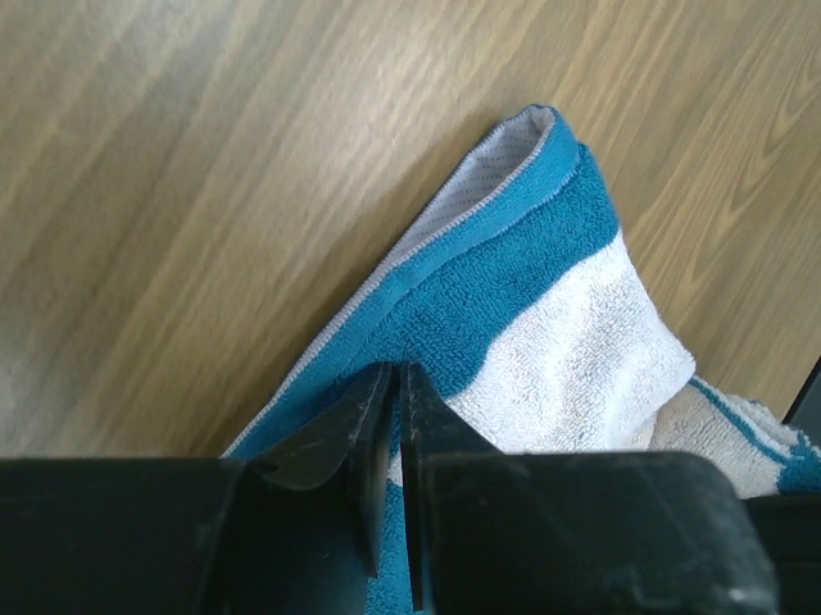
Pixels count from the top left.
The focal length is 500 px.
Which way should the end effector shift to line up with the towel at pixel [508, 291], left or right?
Right
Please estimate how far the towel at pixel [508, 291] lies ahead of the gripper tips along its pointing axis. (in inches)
0.8 inches
